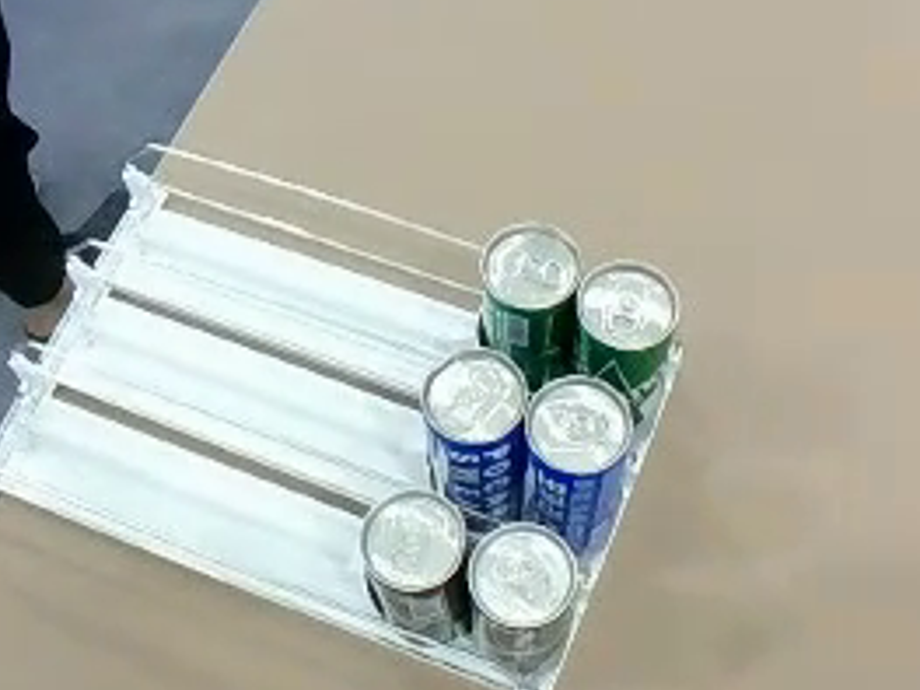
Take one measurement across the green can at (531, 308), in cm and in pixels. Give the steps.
Real span: about 4.6 cm
Edge pixels: (484, 308), (575, 308)
Apparent span = 575 - 484 = 91 px
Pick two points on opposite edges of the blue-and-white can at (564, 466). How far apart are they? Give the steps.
Real span: about 4.6 cm
Edge pixels: (531, 465), (625, 468)
Apparent span = sqrt((625 - 531)^2 + (468 - 465)^2) = 94 px
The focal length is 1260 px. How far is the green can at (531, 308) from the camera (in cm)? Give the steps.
Depth = focal length * real span / apparent span = 1260 * 4.6 / 91 = 63.7 cm
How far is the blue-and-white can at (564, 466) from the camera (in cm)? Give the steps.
Depth = focal length * real span / apparent span = 1260 * 4.6 / 94 = 61.7 cm
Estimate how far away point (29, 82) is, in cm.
204.2
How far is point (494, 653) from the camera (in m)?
0.662
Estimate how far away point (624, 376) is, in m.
0.639
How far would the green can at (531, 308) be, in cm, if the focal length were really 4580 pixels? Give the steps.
Depth = focal length * real span / apparent span = 4580 * 4.6 / 91 = 231.5 cm
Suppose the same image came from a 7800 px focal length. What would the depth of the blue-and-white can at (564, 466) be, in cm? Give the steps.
Depth = focal length * real span / apparent span = 7800 * 4.6 / 94 = 381.7 cm
